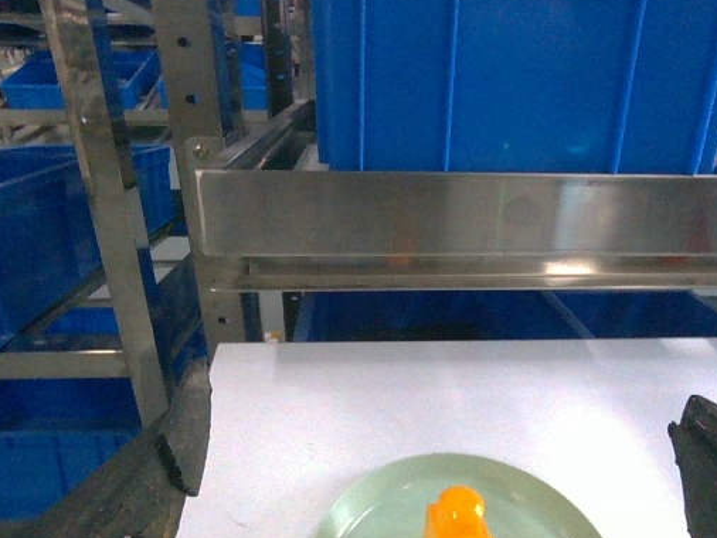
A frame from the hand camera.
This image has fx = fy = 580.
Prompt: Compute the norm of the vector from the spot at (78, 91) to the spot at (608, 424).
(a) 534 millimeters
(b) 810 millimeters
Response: a

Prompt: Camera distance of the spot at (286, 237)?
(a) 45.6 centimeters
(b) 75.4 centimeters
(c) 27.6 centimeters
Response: a

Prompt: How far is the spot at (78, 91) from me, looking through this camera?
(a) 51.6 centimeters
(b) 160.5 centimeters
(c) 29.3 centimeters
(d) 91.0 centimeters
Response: a

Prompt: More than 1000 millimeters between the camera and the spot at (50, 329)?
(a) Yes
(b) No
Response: b

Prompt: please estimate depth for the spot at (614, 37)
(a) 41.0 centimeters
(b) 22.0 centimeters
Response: a

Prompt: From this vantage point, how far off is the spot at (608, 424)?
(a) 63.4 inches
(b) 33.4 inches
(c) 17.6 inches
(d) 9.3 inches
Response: c

